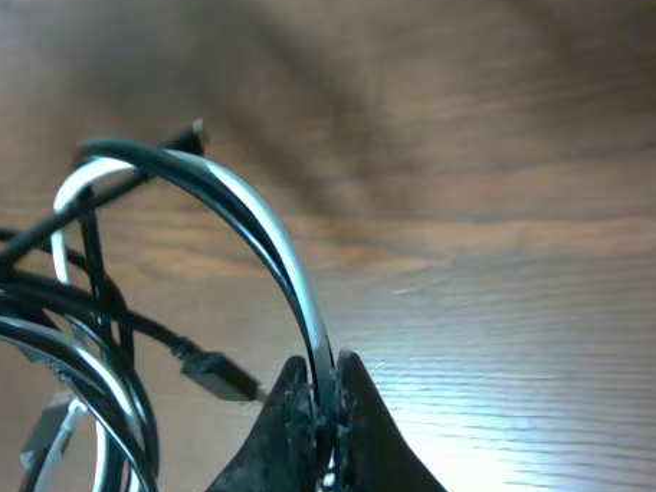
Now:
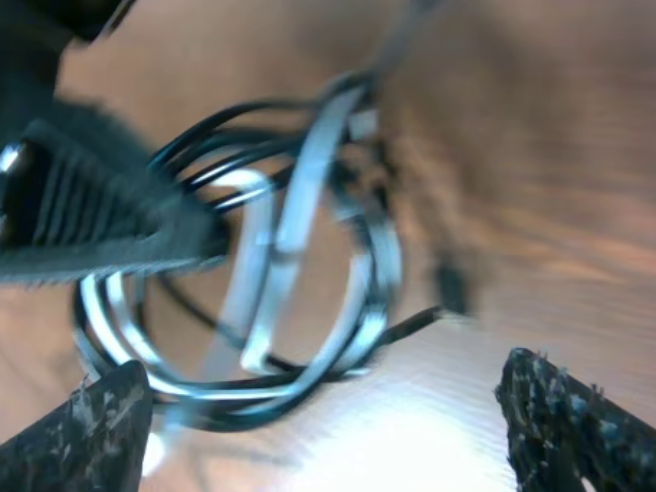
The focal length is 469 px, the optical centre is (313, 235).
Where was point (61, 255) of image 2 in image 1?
moved
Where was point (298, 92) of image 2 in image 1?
[82, 150]
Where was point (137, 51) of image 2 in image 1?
out of view
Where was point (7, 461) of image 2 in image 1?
on the gripper
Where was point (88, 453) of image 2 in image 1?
on the gripper
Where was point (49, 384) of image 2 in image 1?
out of view
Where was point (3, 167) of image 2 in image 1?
out of view
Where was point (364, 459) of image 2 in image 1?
out of view
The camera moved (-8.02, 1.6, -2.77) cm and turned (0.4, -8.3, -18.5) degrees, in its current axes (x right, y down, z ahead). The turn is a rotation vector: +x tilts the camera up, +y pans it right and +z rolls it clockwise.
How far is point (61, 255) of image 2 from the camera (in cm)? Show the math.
Same point in image 1: it moved, so can't triangulate
Depth by eye ≈ 13.5 cm
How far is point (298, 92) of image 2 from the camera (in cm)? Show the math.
Same point in image 1: (82, 150)
Lens distortion: small
Without the rotation = (82, 150) rotated by (-0.4, 8.3, 18.5) degrees = (196, 103)
Parallax in x = 196 - 298 = -102 px
Pixels from centre = 196 - 313 = -117 px
Depth = (focal length × move right - pixels from centre × move ahead) / parallax = (469 × (-8.02) - (-117) × (-2.77)) / (-102) = (-3761.38 - 324.09) / (-102) = -4085.47 / (-102) = 40.1 cm
